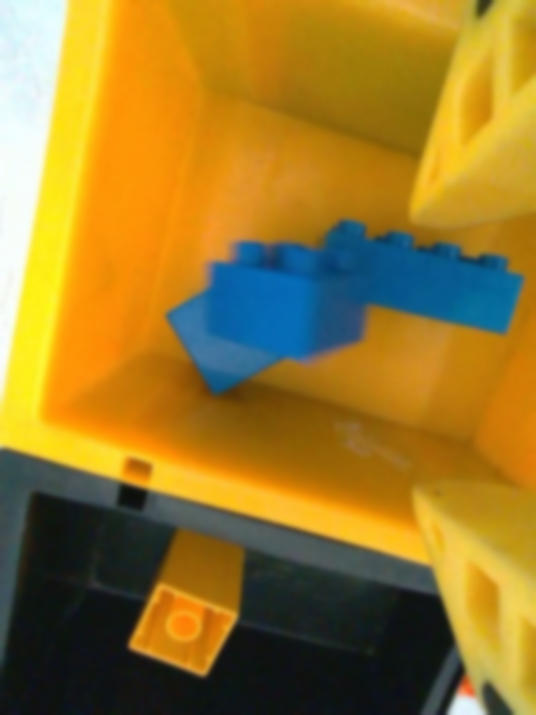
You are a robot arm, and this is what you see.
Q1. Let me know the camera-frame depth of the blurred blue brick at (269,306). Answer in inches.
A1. 5.3

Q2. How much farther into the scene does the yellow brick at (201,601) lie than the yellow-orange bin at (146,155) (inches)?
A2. 1.4

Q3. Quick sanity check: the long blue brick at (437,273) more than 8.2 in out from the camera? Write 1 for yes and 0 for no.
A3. 0

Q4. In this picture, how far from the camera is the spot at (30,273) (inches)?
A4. 3.8

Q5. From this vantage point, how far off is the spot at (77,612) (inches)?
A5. 7.5

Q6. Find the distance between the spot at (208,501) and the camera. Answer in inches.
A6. 4.2

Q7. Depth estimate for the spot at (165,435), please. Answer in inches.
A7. 4.5

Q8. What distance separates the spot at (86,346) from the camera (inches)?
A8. 4.7

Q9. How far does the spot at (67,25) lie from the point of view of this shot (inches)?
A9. 3.4

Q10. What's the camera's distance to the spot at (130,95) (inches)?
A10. 4.0

